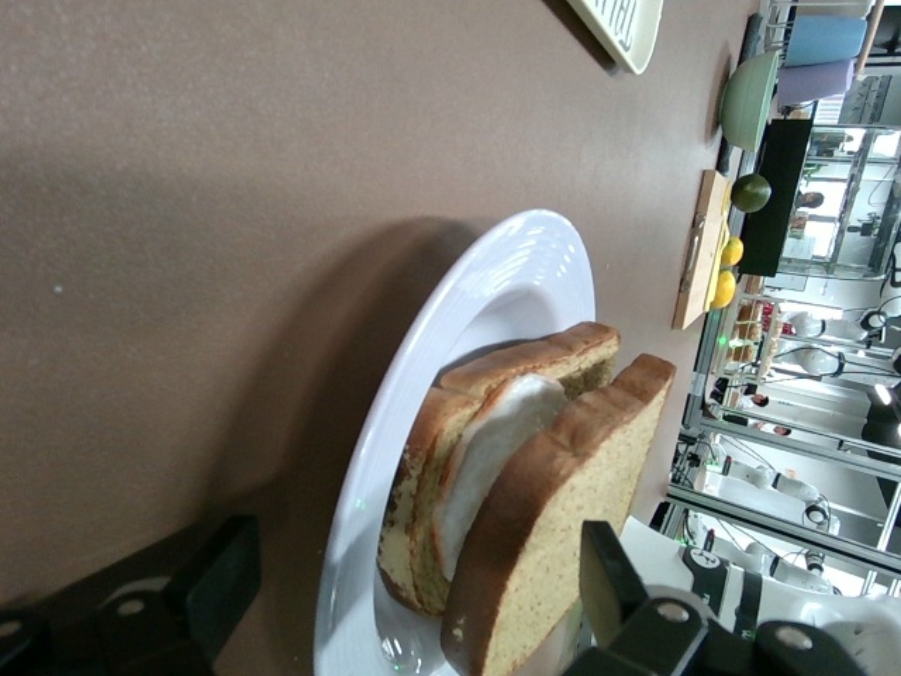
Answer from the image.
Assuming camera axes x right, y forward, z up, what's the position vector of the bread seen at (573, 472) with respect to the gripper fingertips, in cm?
[5.0, 1.6, 2.0]
